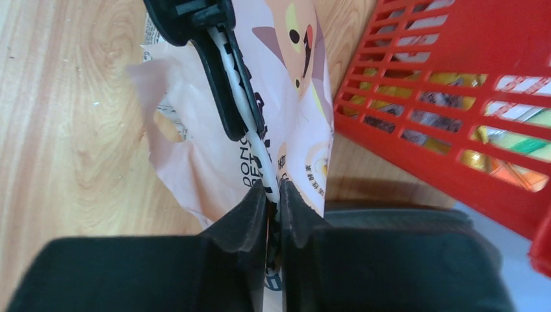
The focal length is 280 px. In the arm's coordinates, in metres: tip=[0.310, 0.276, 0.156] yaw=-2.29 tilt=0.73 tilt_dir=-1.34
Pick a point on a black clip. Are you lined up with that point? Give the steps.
Black clip: at (182, 17)
Going straight down, the gripper lands at: (201, 134)
Error right in the image ~ -0.038 m
Error up in the image ~ 0.076 m
Image right, in the arm's axes = (cos(yaw), sin(yaw)) = (cos(-2.29), sin(-2.29)) = (-0.659, -0.752)
Image up, in the arm's axes = (-sin(yaw), cos(yaw)) = (0.752, -0.659)
Move = error right * image right + error up * image up = -0.038 * (-0.659, -0.752) + 0.076 * (0.752, -0.659) = (0.082, -0.022) m
Target = tip + move = (0.310, 0.276) + (0.082, -0.022) = (0.392, 0.254) m
Distance to move = sqrt(0.082**2 + (-0.022)**2) = 0.085 m
Lined up (within 0.02 m)? 0.085 >= 0.02, so no
